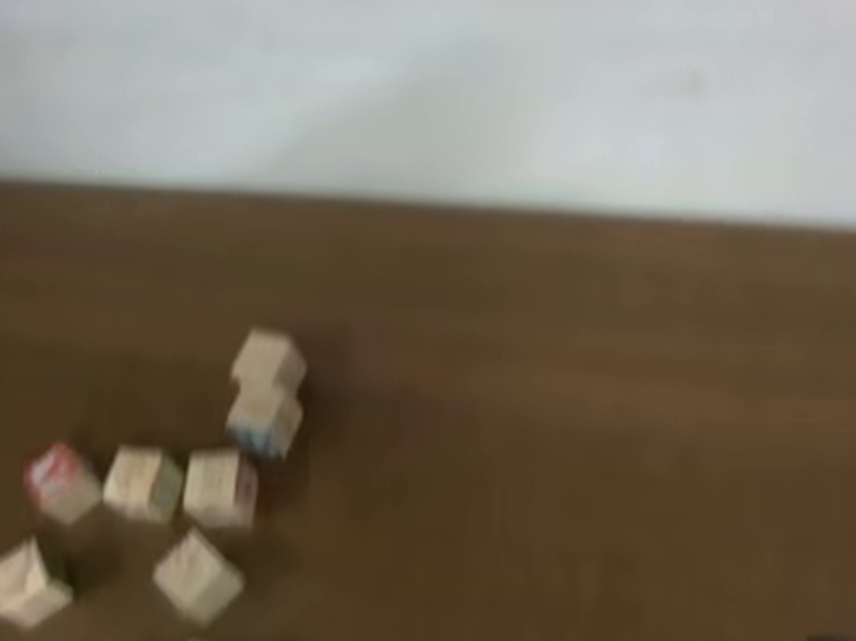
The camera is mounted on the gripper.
1. Planning a pinch grasp: is one of the blocks narrower than the 6.9 centimeters finger gap?
Yes
2. Give me the range from the camera to the blocks.
43.8 centimeters.
